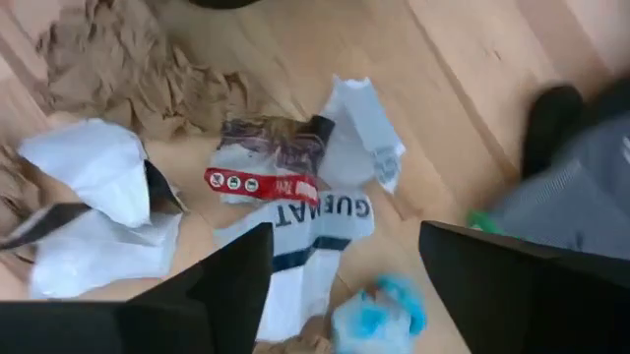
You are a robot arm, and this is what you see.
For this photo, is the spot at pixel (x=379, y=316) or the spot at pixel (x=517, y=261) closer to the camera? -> The spot at pixel (x=517, y=261)
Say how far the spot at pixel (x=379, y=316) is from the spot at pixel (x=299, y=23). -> 17.7 cm
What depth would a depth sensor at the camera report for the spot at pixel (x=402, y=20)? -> 19.7 cm
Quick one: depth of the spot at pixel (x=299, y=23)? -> 19.3 cm
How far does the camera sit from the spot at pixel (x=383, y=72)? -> 19.6 cm
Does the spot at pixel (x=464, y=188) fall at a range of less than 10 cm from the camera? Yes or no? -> No
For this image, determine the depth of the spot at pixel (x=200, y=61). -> 18.9 cm
